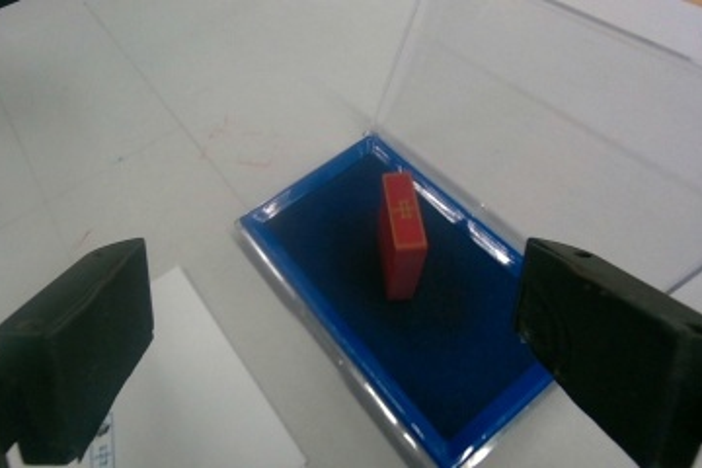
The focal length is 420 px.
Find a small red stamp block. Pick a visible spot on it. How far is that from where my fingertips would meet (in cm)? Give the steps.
Where the fingertips would meet: at (326, 266), depth ≈ 11.2 cm
Small red stamp block: at (402, 234), depth ≈ 14.0 cm
Ahead = object depth − fingertip depth = 14.0 − 11.2 = 2.8 cm
Right of the fingertips ≈ 2.7 cm
Down from the fingertips ≈ -0.8 cm
Distance = √(ahead² + right² + down²) = √(2.8² + 2.7² + (-0.8)²) = 4.0 cm
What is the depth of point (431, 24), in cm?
22.6
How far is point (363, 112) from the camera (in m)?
0.25
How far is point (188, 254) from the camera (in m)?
0.21
